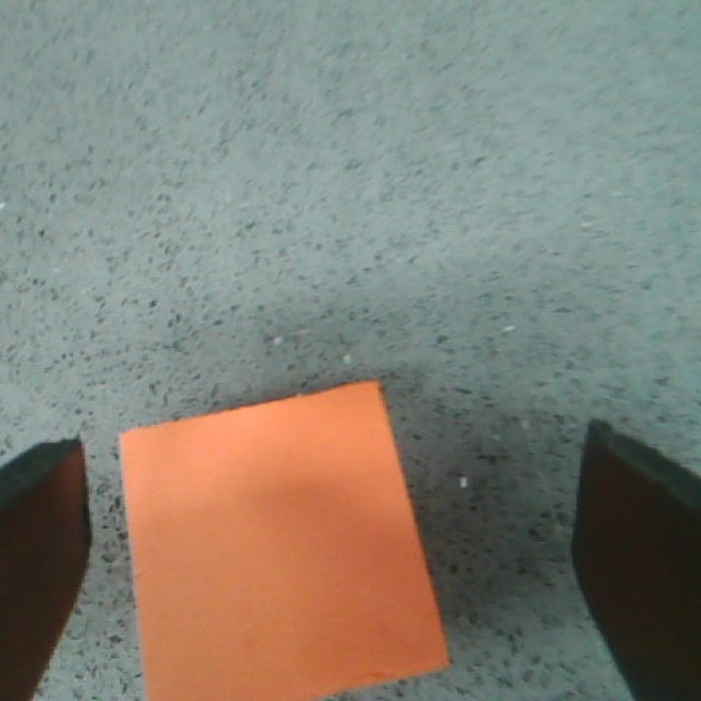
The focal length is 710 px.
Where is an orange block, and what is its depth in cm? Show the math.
Position in the image: (284, 583)
Edges: (134, 582), (413, 524)
Apparent size = √((413 - 134)² + (582 - 524)²) = 285 px
Actual size ≈ 5.9 cm
Distance = focal length · actual size / apparent size = 710 · 5.9 / 285 = 14.7 cm
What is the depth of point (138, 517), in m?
0.153
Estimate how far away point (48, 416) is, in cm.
22.0
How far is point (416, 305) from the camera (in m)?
0.242
